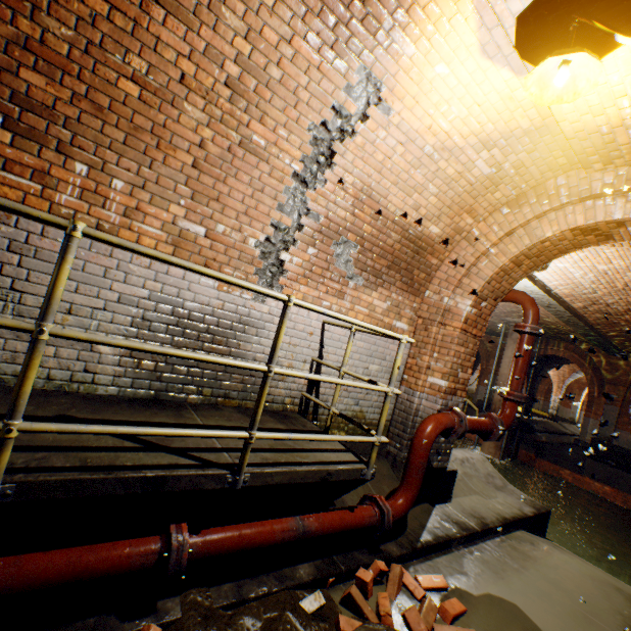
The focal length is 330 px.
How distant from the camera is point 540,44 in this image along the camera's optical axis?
2.62m

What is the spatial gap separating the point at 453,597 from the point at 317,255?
366 cm

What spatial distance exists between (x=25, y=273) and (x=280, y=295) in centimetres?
203

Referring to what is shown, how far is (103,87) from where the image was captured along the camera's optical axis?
2.49m

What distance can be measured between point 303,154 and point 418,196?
167 cm

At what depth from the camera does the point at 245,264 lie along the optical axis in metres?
3.51

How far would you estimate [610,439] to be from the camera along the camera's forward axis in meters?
14.2

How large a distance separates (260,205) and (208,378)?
1.91 meters

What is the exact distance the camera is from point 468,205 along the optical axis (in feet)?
14.9

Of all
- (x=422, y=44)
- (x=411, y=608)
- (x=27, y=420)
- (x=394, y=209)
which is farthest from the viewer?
(x=394, y=209)

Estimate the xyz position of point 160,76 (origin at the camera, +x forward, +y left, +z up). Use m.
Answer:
(2.60, 1.25, 1.93)

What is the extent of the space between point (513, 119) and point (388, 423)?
4.33 metres

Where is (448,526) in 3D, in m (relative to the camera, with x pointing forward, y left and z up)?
(4.19, -1.69, -2.67)

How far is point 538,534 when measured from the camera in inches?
221

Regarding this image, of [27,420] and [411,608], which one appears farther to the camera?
[411,608]

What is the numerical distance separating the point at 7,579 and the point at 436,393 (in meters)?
4.71

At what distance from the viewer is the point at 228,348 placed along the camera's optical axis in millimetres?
3542

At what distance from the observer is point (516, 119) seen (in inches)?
137

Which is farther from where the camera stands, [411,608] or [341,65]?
[341,65]

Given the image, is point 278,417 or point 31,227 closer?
point 31,227

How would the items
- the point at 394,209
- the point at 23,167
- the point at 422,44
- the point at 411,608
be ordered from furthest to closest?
1. the point at 394,209
2. the point at 422,44
3. the point at 411,608
4. the point at 23,167

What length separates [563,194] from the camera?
410cm

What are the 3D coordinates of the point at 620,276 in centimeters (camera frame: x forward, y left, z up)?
(698, -643, 83)
